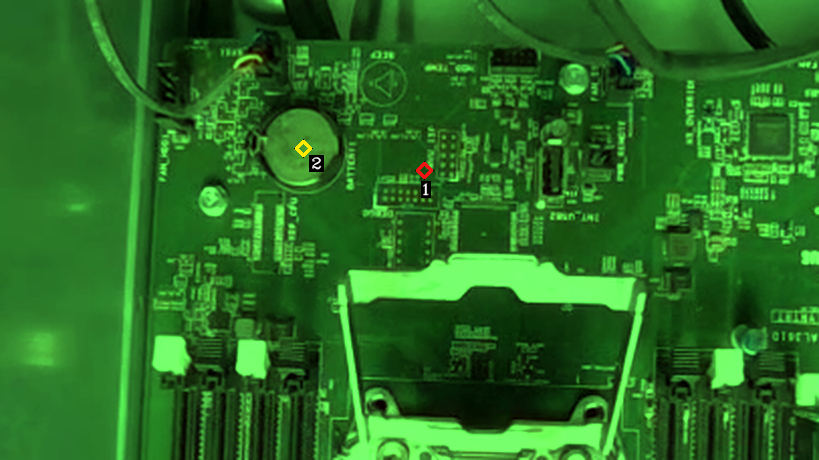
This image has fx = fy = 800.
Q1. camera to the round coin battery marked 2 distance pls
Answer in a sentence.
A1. By my estimate, the round coin battery marked 2 is 8.1 inches from the camera.

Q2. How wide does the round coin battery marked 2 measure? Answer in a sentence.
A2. The true width of the round coin battery marked 2 is 0.8 inches.

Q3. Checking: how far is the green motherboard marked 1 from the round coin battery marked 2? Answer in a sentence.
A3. A string stretched from the green motherboard marked 1 to the round coin battery marked 2 would measure 1.3 inches.

